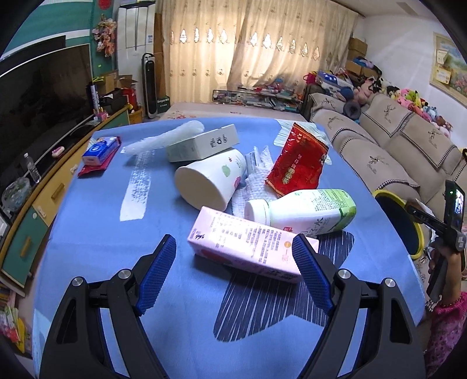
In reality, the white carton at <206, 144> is 31 millimeters wide.
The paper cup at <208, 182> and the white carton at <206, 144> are 54 millimeters apart.
